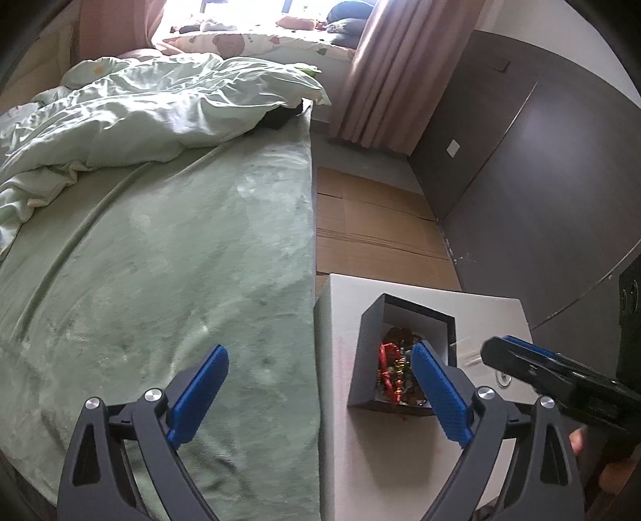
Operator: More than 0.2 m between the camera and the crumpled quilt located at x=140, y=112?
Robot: Yes.
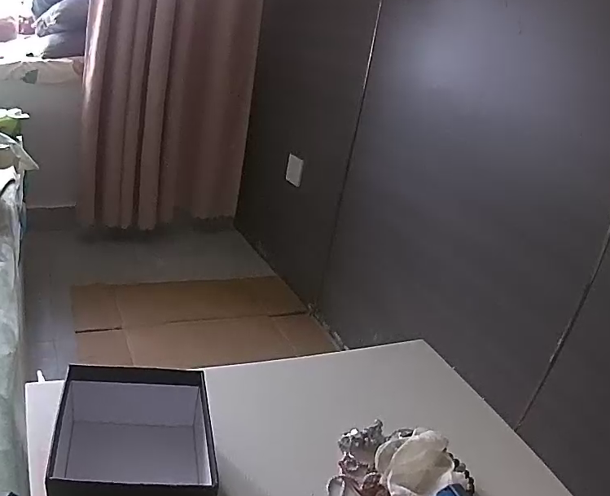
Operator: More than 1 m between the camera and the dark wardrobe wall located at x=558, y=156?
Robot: No.
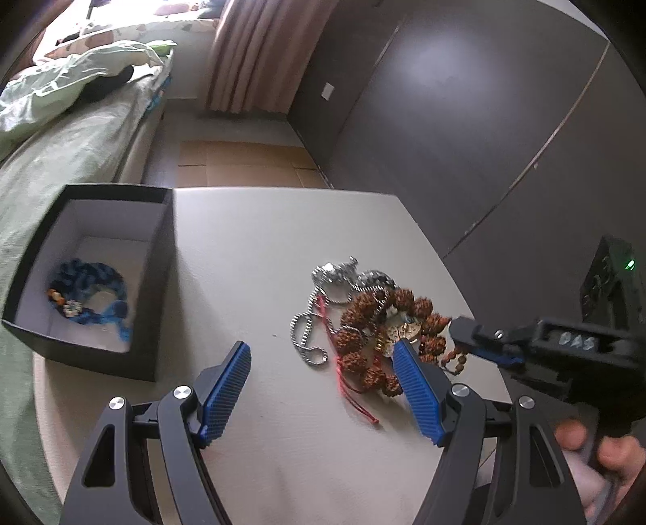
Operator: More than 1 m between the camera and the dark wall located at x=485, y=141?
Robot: No.
